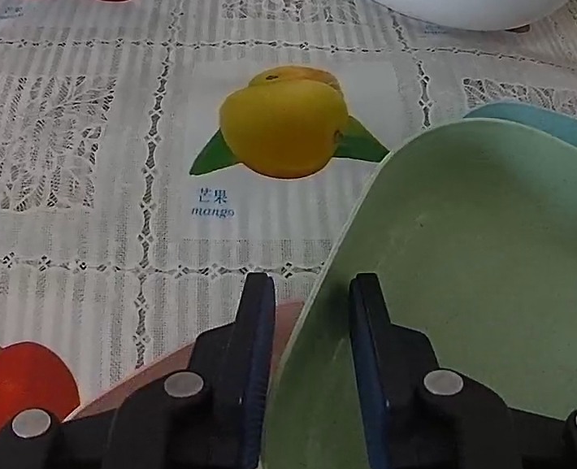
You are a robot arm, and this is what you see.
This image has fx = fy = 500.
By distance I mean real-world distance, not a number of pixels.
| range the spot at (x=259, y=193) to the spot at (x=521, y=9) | 162 millimeters |
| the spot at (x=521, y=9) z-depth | 215 millimeters |
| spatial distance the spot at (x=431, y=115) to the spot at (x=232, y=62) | 99 millimeters |
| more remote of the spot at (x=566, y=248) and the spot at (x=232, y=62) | The spot at (x=232, y=62) |
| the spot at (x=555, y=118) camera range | 206 millimeters |
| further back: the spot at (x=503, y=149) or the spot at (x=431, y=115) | The spot at (x=431, y=115) |
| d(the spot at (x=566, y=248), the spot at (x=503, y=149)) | 43 millimeters |
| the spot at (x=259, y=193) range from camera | 201 millimeters |
